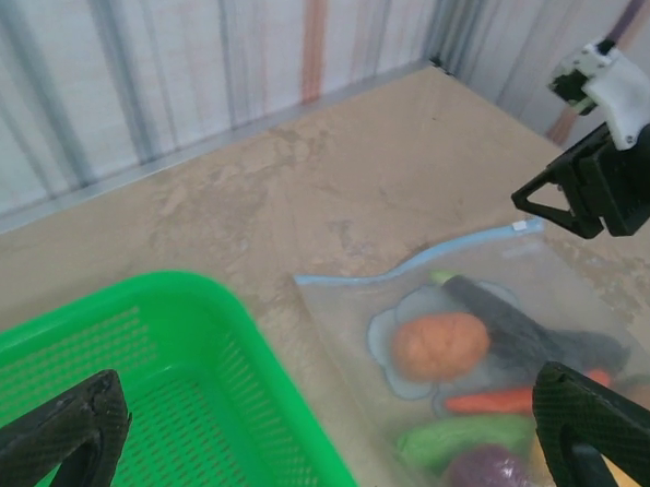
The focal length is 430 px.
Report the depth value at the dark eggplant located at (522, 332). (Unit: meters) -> ~0.433 meters
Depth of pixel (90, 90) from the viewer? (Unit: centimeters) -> ~45.1 centimeters
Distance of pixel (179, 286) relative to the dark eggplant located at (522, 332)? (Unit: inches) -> ~13.2 inches
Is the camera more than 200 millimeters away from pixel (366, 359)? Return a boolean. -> true
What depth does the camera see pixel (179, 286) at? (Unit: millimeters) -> ~322 millimeters
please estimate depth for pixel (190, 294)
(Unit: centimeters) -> ~32.2 centimeters
